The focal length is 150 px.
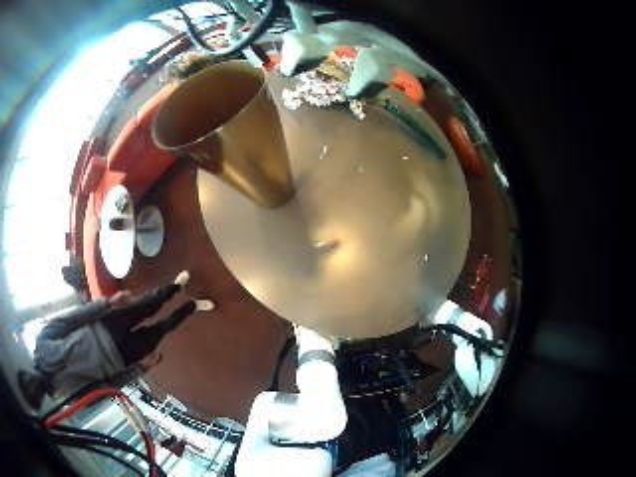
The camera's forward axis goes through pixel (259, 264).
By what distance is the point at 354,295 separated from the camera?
31.1cm

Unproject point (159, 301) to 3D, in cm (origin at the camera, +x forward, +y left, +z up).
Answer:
(100.9, 76.2, -28.3)

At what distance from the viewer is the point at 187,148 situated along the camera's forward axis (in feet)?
0.255

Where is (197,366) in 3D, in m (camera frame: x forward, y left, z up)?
(1.576, 0.767, -1.298)

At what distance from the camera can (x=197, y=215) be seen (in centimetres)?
129.4

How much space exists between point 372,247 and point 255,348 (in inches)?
54.00

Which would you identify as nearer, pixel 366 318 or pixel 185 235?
pixel 366 318

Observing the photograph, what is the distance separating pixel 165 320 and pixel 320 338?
114.5cm

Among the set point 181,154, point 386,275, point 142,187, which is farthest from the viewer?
point 142,187

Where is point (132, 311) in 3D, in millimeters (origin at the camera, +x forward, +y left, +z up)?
(781, 845, -311)

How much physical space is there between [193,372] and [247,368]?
86.7cm

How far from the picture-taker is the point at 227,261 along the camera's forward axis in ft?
1.272

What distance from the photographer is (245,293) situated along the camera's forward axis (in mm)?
1271

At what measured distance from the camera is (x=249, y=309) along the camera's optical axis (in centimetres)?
128.1

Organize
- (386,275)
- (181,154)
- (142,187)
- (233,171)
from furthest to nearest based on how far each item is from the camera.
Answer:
(142,187), (386,275), (233,171), (181,154)

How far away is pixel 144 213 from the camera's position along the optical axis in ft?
4.715

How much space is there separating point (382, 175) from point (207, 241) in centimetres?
129.4

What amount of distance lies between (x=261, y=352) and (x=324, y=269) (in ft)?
4.275

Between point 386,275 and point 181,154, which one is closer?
point 181,154

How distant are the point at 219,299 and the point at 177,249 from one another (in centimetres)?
66.9

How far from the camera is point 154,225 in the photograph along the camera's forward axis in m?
1.420

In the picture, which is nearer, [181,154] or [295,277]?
[181,154]

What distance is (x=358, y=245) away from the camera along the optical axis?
0.292 m
